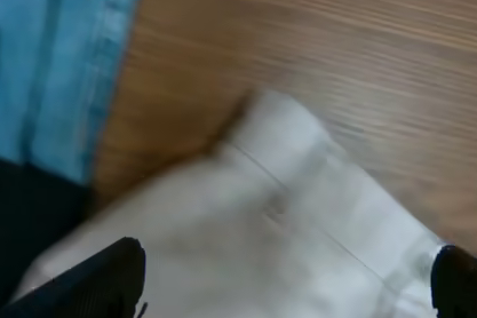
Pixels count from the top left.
Operator: Suppose the photo fades out column by column, beginning on the left. Is the black garment at (5, 207) gone before the middle of the picture?
[A] yes
[B] no
Robot: [A]
Operator: Should the operator aim the camera further right or left to frame the black garment at (5, 207) in the middle?
[A] left
[B] right
Robot: [A]
